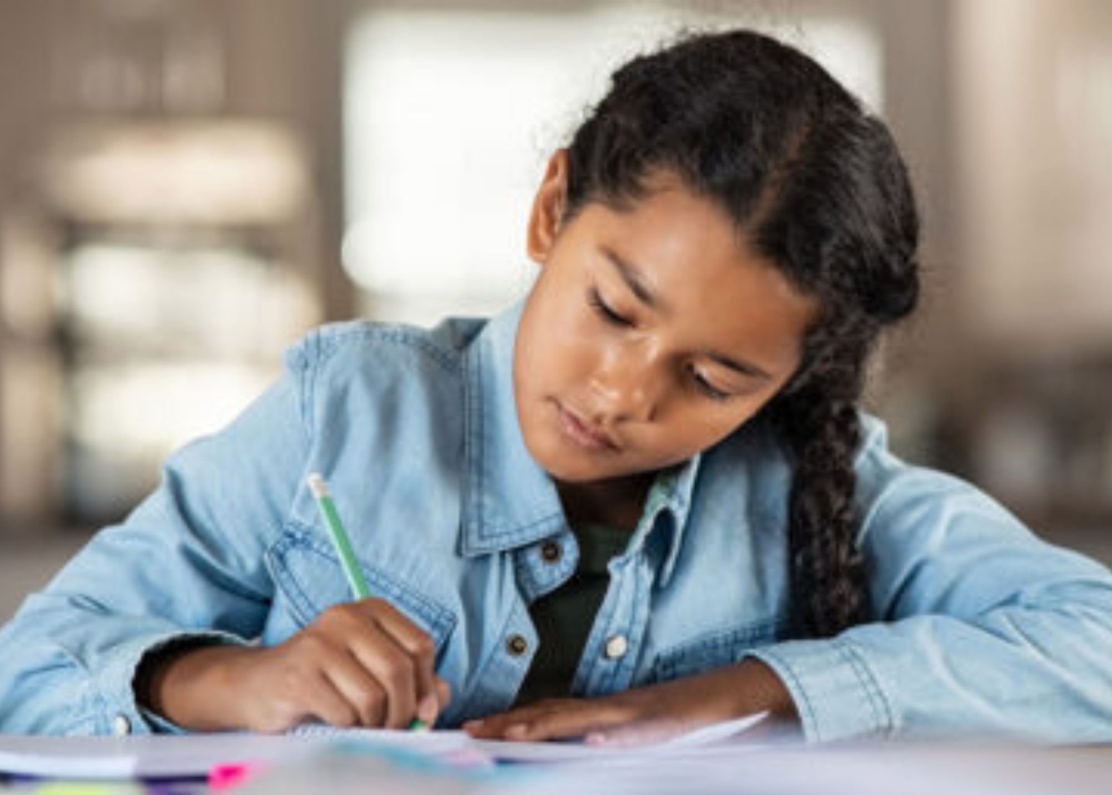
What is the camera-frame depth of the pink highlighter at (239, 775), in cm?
124.9
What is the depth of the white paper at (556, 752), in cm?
133.5
